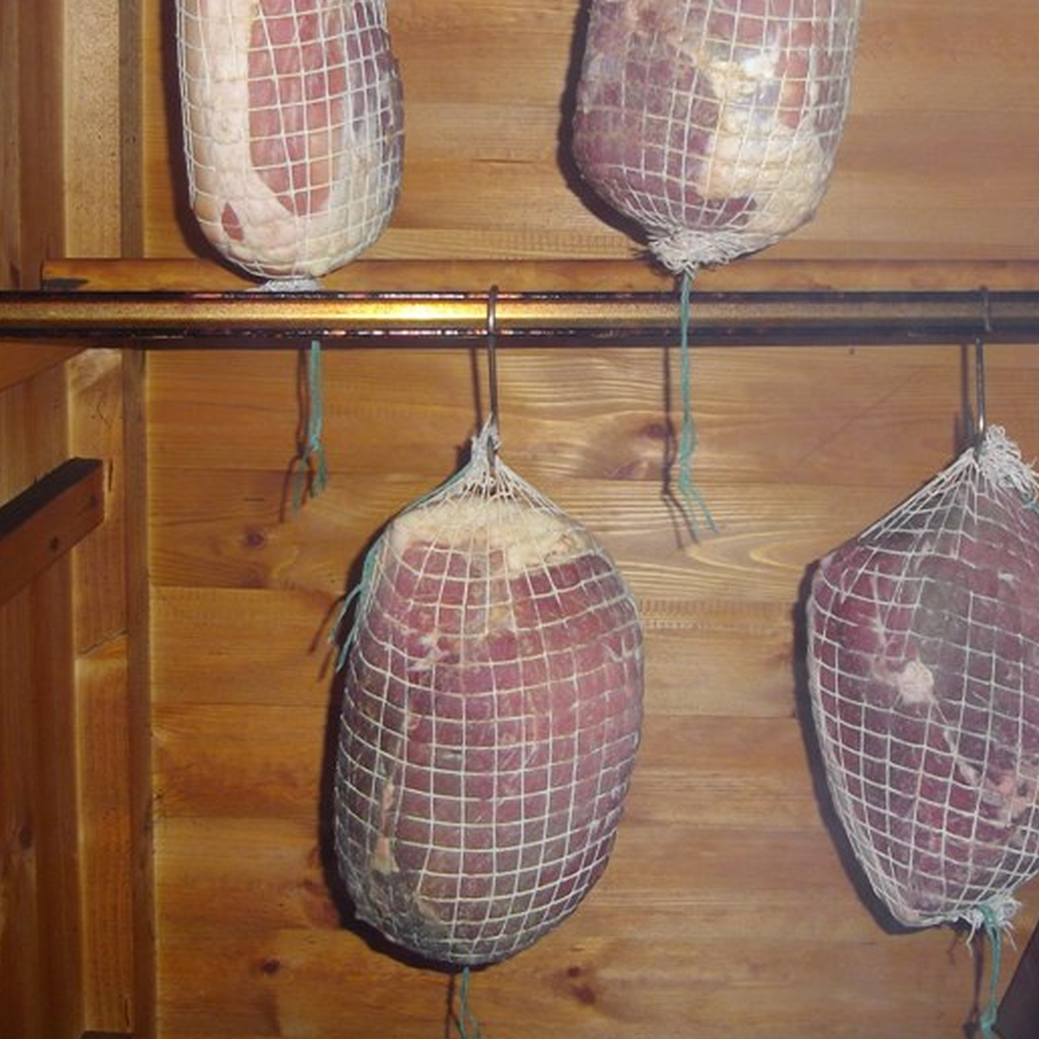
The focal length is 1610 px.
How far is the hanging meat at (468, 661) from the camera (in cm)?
86.5
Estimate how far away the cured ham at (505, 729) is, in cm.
86.5
